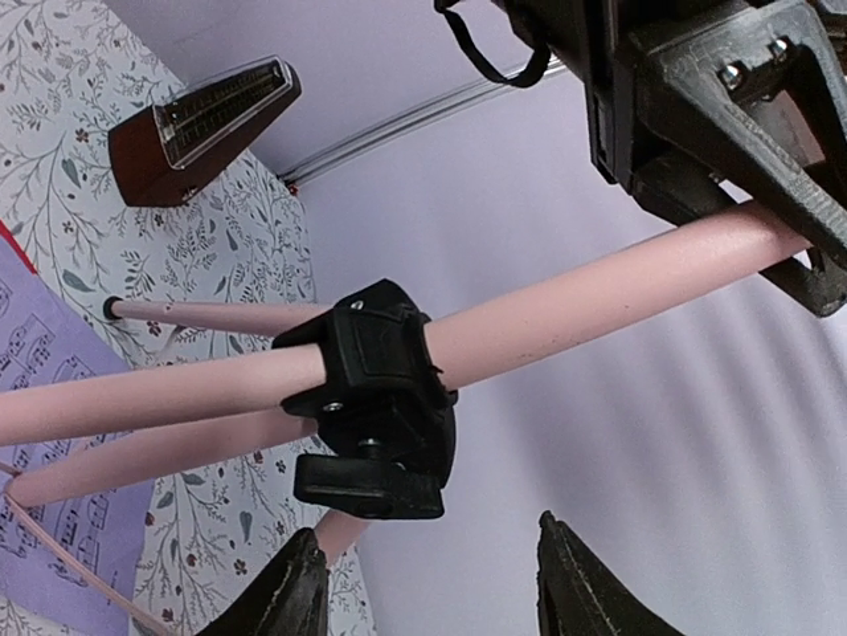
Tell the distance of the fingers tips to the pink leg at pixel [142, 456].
101 millimetres.
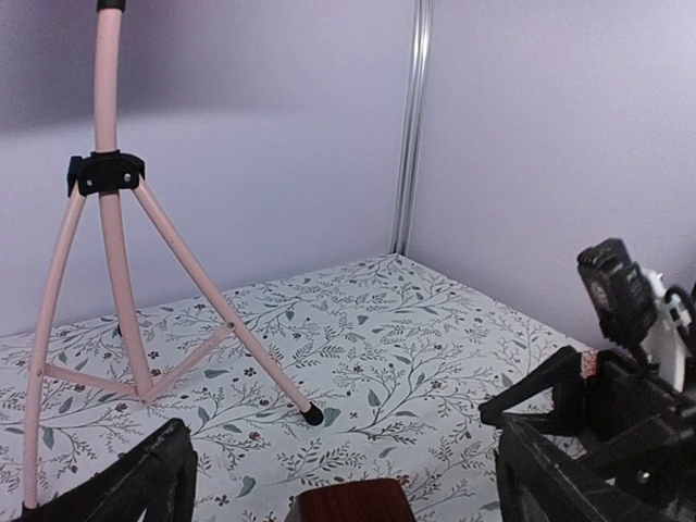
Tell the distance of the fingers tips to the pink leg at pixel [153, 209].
248 millimetres.
